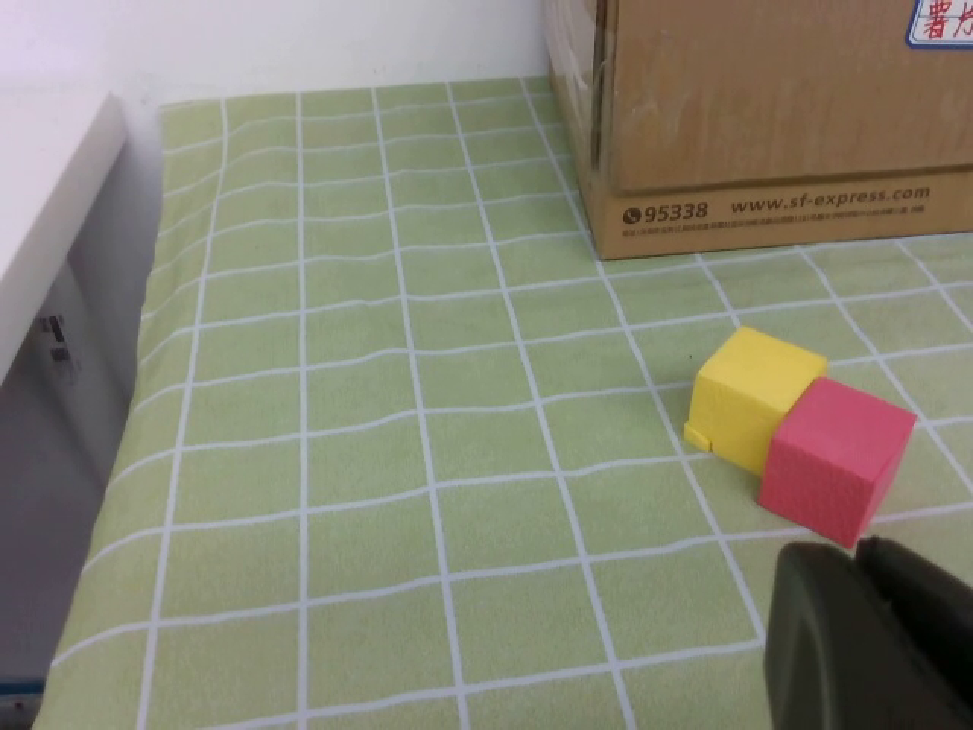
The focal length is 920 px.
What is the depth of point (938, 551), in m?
0.313
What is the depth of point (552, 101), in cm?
58.7
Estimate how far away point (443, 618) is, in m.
0.299
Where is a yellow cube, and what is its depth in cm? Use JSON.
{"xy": [754, 379], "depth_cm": 32.8}
